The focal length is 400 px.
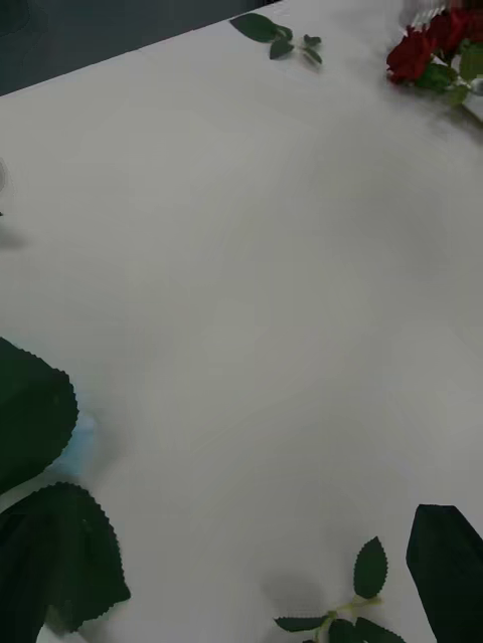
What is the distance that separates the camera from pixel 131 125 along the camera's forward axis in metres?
0.47

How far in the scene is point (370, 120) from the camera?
617mm

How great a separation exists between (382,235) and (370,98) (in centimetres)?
28.6

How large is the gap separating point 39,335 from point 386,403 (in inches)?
13.48

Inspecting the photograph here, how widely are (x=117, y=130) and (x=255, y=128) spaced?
18.3cm

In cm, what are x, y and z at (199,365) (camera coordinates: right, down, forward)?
(-3.7, 4.1, 37.2)

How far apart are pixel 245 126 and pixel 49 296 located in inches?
13.65

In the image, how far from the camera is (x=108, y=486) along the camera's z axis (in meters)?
0.31

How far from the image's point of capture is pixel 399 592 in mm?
335

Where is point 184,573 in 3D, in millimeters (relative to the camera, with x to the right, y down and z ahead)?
(-42, 193, 299)

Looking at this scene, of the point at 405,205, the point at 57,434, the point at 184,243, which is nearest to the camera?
the point at 57,434

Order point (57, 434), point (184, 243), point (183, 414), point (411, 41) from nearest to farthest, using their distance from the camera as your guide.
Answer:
point (57, 434) → point (183, 414) → point (184, 243) → point (411, 41)

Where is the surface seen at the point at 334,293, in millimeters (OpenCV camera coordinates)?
(109, -32, 451)

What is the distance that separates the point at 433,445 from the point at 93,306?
0.37 metres

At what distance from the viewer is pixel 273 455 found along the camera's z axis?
0.35 m

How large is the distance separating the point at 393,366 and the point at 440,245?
21.4 cm

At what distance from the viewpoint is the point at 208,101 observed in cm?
53.1

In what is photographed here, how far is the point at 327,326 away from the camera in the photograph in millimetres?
429

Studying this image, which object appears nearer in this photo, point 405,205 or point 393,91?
point 405,205

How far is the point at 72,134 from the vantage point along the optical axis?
44.6cm

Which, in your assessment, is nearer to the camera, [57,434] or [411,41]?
[57,434]

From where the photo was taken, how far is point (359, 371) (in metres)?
0.42

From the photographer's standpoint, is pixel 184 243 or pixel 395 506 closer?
pixel 395 506
